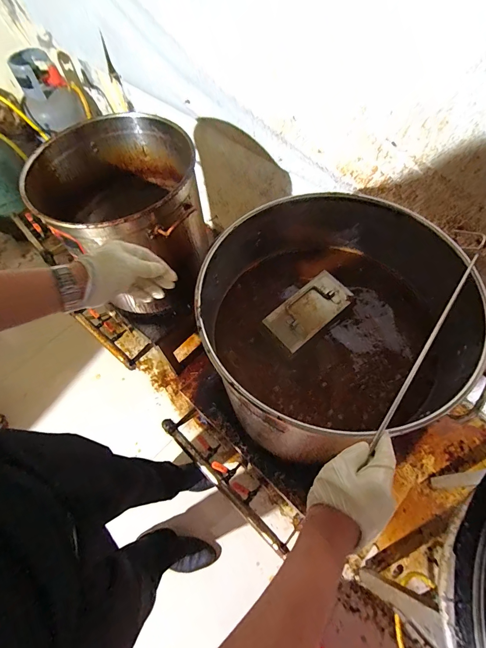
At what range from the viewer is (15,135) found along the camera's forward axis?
5.939 feet

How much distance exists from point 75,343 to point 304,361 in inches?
51.06

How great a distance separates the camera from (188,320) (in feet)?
3.88

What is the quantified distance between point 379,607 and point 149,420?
3.547 feet

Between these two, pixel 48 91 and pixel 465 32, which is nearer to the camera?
pixel 465 32

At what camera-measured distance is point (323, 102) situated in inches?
35.67

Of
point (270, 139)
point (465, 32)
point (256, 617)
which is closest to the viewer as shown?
point (256, 617)

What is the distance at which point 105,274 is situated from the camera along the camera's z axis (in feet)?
1.51

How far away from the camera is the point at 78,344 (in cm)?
160.1

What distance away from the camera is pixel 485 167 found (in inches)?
29.70

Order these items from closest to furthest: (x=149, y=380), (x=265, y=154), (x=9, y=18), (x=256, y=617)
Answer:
(x=256, y=617), (x=265, y=154), (x=149, y=380), (x=9, y=18)

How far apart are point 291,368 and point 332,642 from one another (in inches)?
41.99

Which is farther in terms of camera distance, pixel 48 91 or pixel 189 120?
pixel 48 91

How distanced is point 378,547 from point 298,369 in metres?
0.93

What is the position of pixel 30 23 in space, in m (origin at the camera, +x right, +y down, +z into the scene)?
(-1.153, -1.633, 1.796)

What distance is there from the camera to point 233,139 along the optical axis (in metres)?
1.25

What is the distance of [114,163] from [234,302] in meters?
0.74

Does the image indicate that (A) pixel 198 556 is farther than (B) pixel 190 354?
No

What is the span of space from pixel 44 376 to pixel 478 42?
1.82 meters

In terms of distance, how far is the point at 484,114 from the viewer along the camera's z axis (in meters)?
0.69

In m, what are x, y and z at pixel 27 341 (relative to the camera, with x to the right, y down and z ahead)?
(-1.007, 0.081, 1.543)

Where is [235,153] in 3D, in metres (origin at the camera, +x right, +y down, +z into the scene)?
(-0.030, -0.681, 1.316)

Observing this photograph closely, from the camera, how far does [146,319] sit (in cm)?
117.0
